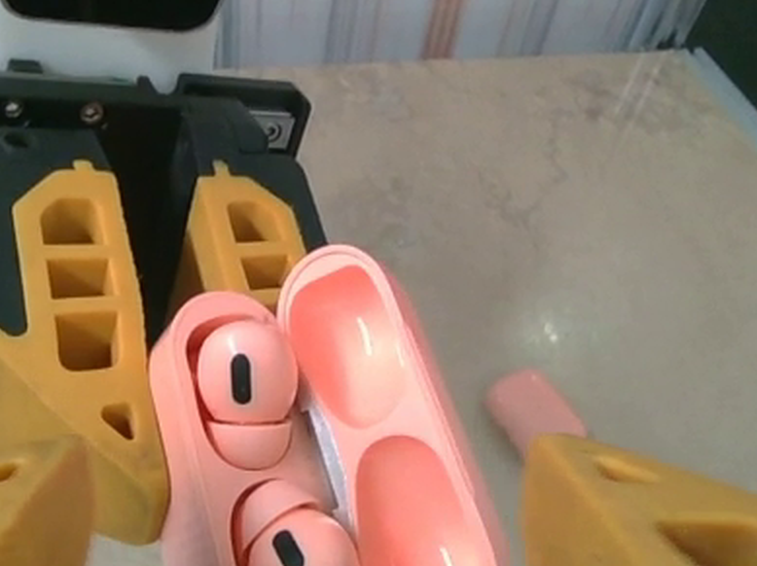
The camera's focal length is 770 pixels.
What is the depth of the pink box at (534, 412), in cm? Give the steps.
Actual span ≈ 4.2 cm
Edges: (505, 433), (559, 395)
Span in pixels = √((559 − 505)² + (433 − 395)²) = 66 px
Distance from the camera = focal length × actual span / span in pixels = 770 × 4.2 / 66 = 49.0 cm
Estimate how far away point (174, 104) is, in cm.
17.0
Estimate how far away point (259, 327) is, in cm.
11.4
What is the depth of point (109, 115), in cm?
16.4
